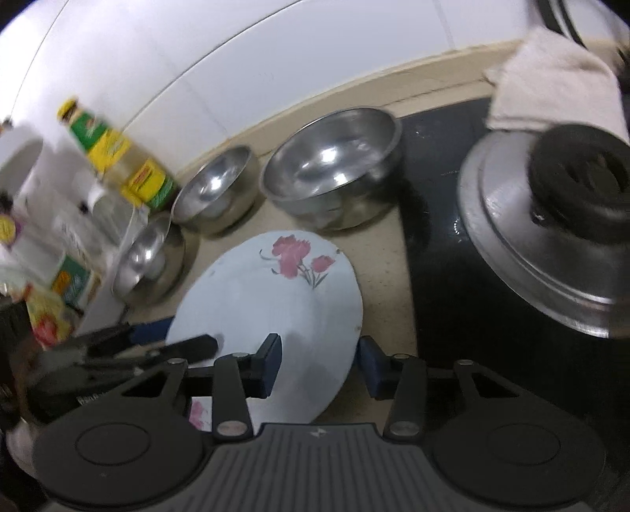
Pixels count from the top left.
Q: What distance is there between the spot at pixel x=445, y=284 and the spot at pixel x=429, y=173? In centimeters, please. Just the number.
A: 10.1
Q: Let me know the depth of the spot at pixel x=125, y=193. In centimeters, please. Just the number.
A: 34.9
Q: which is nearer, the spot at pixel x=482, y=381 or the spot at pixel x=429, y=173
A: spot at pixel x=482, y=381
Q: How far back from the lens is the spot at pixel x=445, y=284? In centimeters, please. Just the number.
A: 15.7
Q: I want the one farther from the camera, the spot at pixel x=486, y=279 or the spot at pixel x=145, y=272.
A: spot at pixel x=145, y=272
